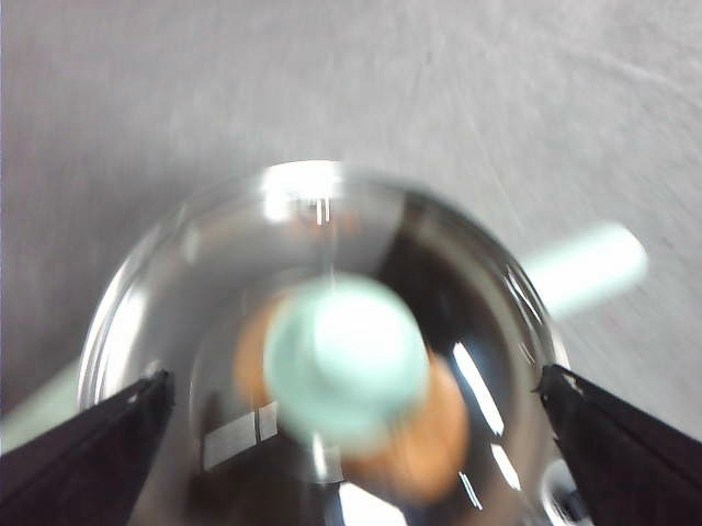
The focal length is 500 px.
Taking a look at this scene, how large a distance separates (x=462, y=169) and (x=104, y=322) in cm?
29.1

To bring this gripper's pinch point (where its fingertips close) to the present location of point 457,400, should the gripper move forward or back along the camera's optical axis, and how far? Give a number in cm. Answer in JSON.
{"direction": "forward", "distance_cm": 5.4}

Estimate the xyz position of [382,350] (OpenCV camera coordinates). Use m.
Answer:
(0.006, 0.022, 0.127)

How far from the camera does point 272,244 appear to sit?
19.1cm

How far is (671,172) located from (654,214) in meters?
0.05

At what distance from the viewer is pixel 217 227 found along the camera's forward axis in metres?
0.18

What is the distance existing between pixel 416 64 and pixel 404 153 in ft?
0.30

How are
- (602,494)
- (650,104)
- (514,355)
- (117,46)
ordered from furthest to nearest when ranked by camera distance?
(650,104) → (117,46) → (514,355) → (602,494)

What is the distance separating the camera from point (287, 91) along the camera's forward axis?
0.38 m

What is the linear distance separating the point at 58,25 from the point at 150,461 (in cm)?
38.7

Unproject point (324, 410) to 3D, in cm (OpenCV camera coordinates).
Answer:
(-1.0, 4.0, 13.7)

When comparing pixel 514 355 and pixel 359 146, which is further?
pixel 359 146

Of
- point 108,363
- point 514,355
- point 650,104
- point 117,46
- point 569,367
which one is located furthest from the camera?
point 650,104

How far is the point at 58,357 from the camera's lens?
285 mm

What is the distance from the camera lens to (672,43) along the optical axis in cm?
48.3

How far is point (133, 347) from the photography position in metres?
0.16

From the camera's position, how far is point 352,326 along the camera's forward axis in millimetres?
127

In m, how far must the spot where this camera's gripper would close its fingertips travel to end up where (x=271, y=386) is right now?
0.03

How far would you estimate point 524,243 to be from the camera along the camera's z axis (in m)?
0.37

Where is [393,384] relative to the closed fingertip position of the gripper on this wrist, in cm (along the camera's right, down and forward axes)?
(0.8, 0.2, 0.7)

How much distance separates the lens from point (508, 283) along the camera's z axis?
18.9 cm

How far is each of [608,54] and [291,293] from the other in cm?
42.2

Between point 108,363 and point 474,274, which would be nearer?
point 108,363

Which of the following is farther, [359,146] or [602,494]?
[359,146]

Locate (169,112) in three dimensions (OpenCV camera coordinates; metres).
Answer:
(-0.136, -0.109, 0.359)

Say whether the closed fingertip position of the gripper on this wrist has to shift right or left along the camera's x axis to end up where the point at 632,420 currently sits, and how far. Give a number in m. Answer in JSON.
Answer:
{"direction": "right", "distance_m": 0.049}

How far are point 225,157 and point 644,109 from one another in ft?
1.19
